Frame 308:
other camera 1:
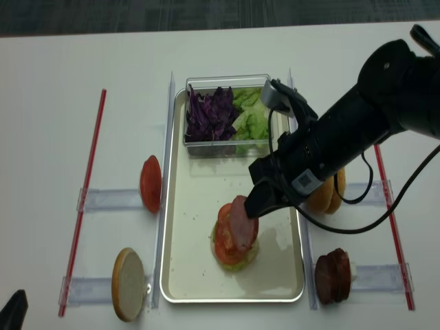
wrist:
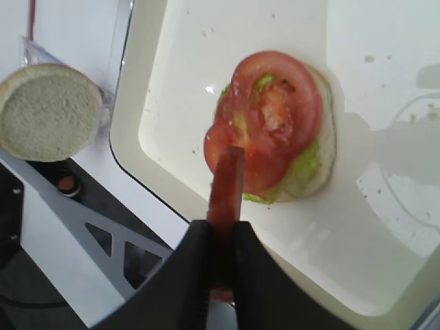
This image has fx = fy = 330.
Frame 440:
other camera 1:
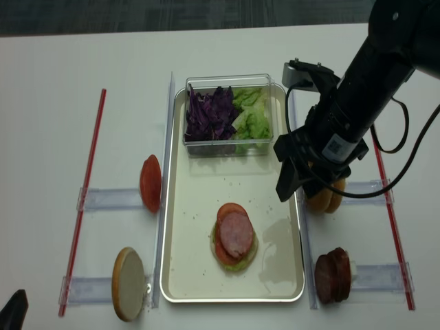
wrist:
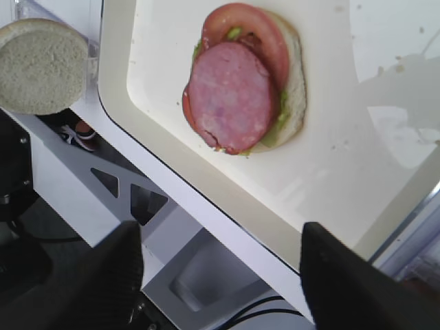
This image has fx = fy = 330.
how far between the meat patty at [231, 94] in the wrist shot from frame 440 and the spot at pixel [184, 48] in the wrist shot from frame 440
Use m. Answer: 0.080
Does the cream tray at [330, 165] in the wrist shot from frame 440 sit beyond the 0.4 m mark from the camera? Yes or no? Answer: No.
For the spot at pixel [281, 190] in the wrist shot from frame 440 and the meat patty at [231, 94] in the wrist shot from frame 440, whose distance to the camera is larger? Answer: spot at pixel [281, 190] in the wrist shot from frame 440
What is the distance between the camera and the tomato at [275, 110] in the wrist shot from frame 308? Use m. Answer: 0.195
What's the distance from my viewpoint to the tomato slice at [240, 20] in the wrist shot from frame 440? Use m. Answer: 0.187
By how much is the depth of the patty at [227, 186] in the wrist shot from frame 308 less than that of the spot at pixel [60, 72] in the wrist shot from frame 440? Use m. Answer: 0.182
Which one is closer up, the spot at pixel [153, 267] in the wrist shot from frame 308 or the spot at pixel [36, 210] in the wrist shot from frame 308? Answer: spot at pixel [36, 210] in the wrist shot from frame 308
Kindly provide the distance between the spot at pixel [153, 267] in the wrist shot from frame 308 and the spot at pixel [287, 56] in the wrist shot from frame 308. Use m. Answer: 0.430
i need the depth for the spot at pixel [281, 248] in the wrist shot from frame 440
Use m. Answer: 0.233
